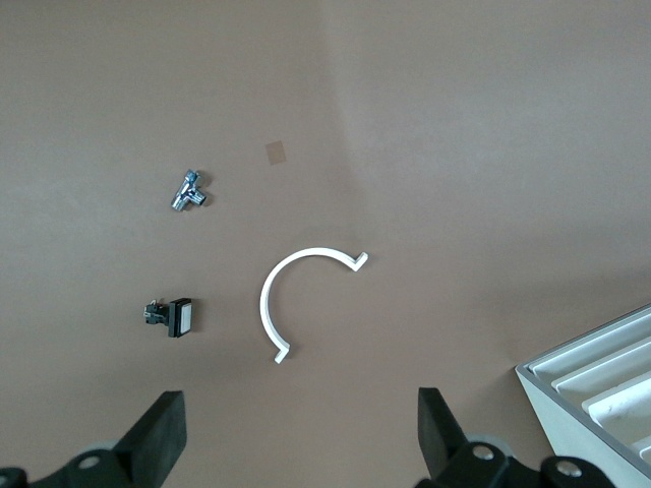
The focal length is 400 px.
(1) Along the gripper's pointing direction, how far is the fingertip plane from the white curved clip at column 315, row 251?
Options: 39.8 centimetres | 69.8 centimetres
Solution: 39.8 centimetres
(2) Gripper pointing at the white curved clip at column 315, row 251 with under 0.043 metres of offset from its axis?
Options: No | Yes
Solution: Yes
